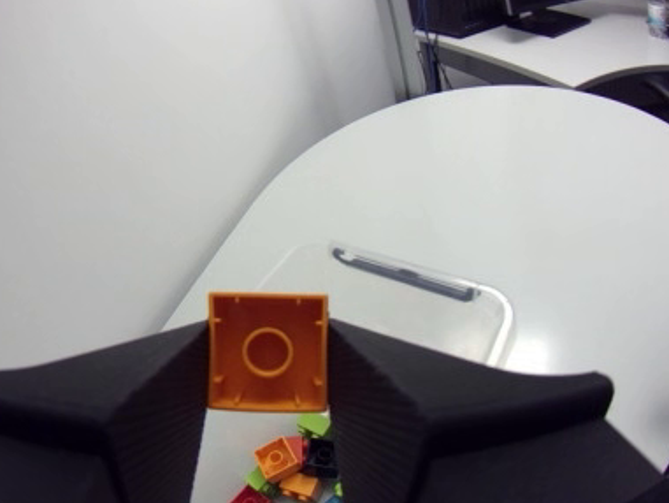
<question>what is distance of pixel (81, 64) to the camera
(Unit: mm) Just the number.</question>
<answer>366</answer>
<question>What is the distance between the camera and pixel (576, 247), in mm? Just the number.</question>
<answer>470</answer>
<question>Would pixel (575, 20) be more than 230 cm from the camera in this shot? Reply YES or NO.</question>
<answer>NO</answer>
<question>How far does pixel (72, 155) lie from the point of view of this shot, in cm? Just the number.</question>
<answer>38.2</answer>
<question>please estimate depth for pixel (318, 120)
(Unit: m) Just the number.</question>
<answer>0.929</answer>
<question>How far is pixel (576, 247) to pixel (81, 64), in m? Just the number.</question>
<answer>0.674</answer>
